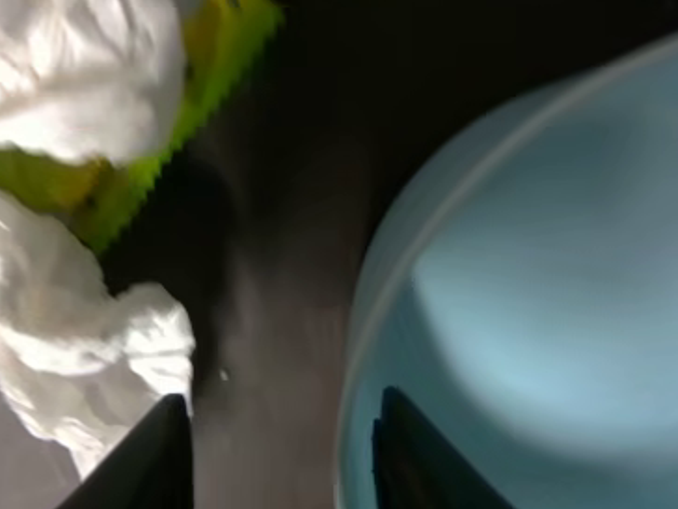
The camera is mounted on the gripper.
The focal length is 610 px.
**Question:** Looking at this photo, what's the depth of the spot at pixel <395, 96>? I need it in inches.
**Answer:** 4.7 inches

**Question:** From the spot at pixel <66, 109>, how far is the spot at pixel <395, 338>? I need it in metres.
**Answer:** 0.076 metres

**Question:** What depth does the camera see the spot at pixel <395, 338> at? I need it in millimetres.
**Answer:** 125 millimetres

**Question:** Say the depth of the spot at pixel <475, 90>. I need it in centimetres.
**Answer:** 12.2 centimetres

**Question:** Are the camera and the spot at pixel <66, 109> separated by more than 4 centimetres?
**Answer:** Yes

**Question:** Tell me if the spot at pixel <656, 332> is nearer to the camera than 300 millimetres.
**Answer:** Yes

